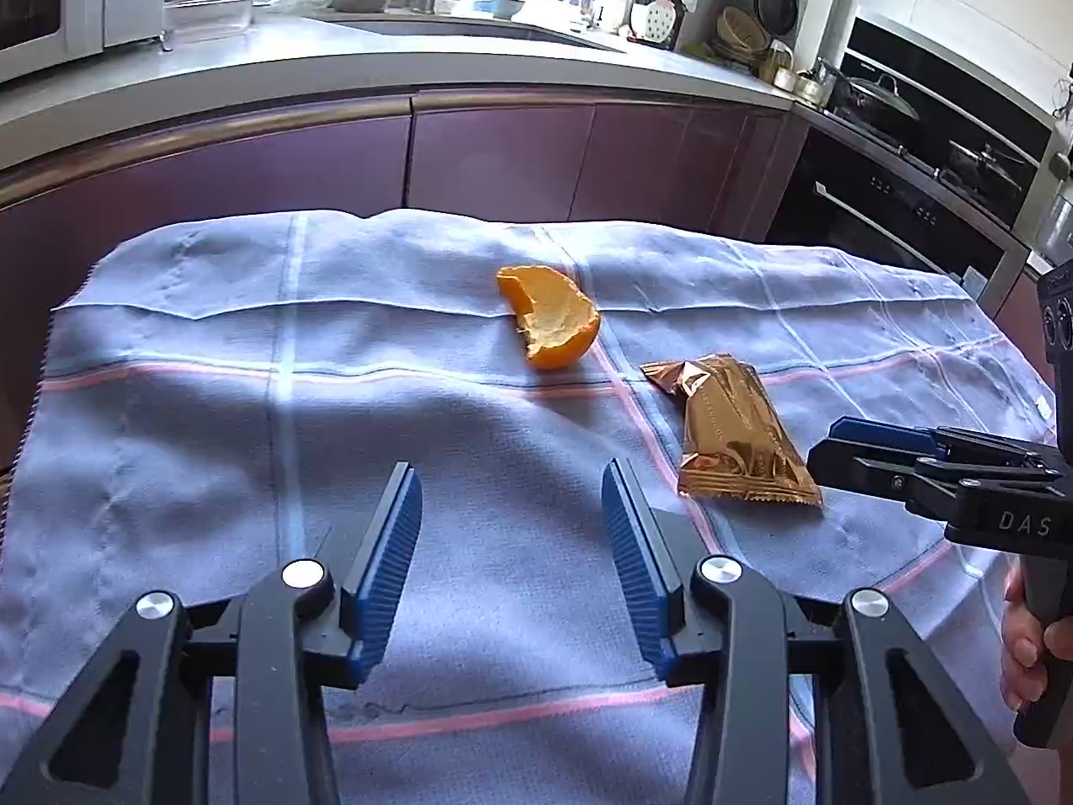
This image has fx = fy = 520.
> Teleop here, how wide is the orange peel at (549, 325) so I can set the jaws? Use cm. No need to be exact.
Somewhere near 4 centimetres.
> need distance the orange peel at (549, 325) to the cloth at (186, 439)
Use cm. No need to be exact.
Roughly 18 centimetres.
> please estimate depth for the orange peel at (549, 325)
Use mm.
Around 263 millimetres.
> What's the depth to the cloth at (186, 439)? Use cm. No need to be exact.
I'd say 17 centimetres.
